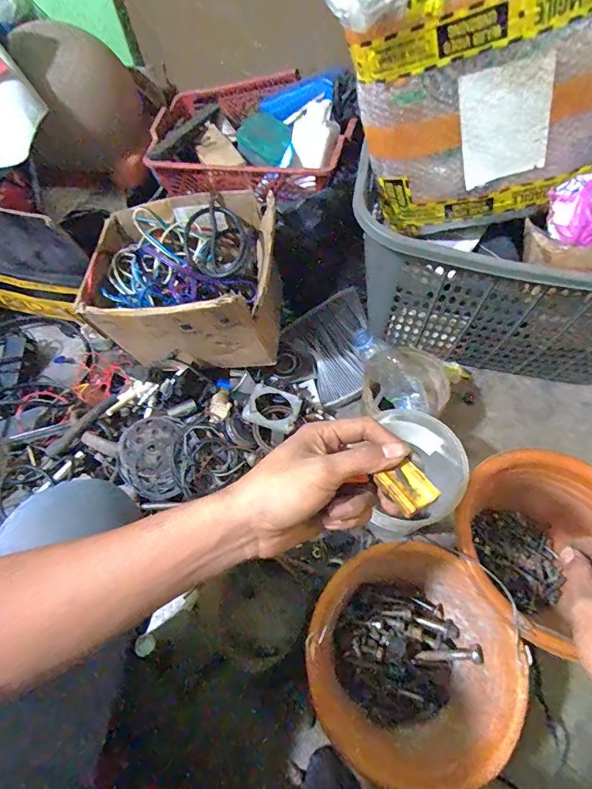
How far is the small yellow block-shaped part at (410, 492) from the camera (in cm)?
28.7
